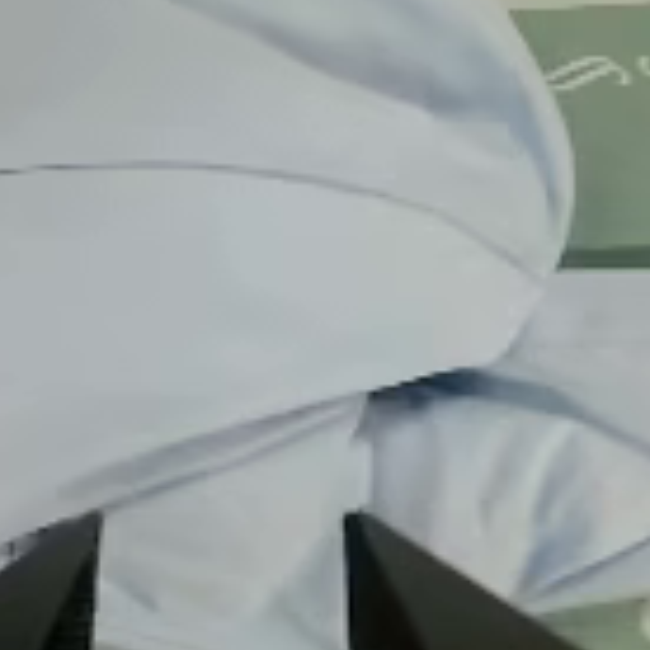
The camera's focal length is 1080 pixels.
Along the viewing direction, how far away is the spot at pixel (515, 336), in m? Depth: 0.338 m.
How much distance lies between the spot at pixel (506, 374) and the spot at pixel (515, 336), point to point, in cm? My estimate is 1.2 cm.
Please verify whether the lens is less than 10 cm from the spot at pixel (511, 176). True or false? false
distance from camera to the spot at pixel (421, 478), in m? It's 0.335 m away.
